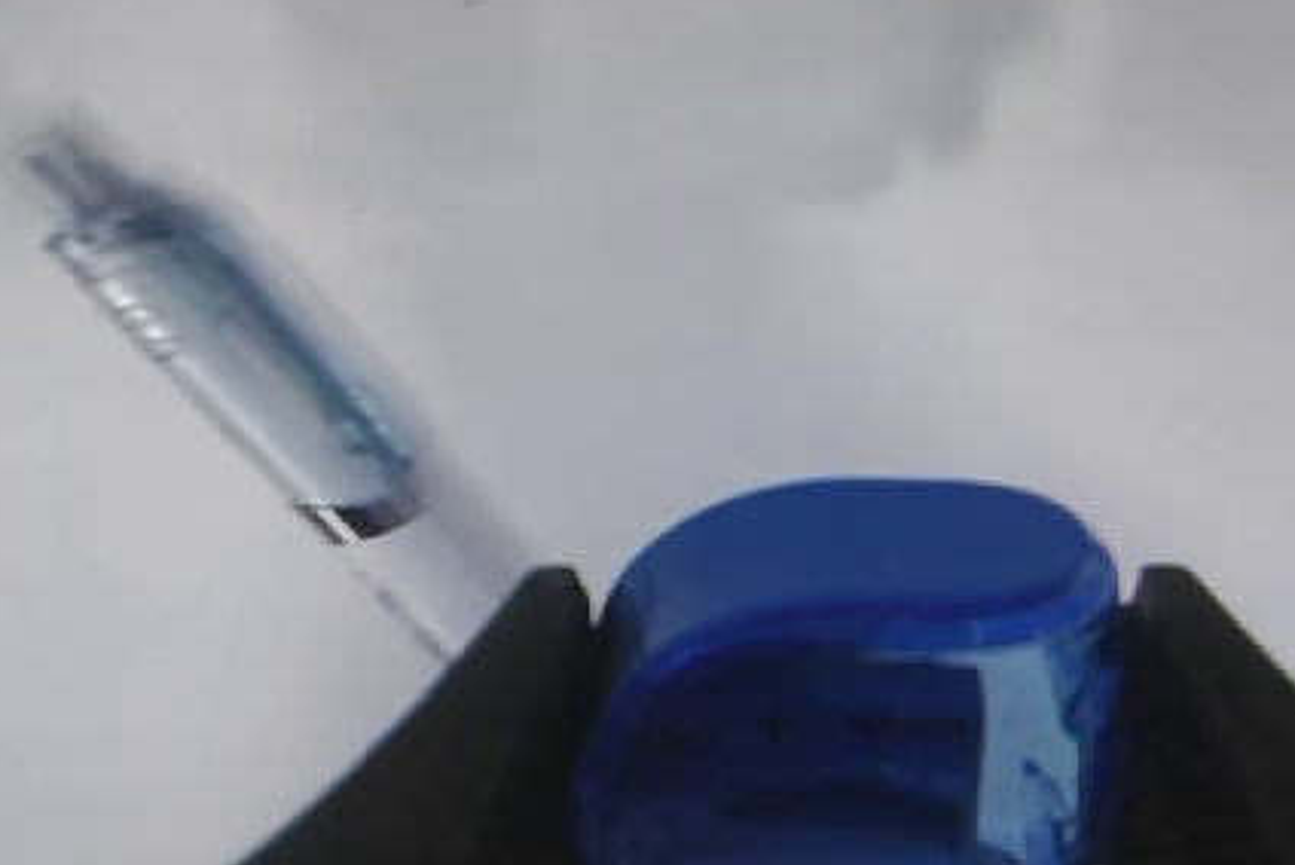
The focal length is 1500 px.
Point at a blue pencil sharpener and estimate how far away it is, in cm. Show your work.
Pixel: (844, 777)
Edge pixels: (598, 720), (1113, 749)
Size in pixels = sqrt((1113 - 598)^2 + (749 - 720)^2) = 516 px
True size: about 3.6 cm
Depth = focal length * true size / size in pixels = 1500 * 3.6 / 516 = 10.5 cm
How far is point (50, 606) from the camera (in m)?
0.205
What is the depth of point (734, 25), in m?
0.177
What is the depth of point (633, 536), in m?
0.200
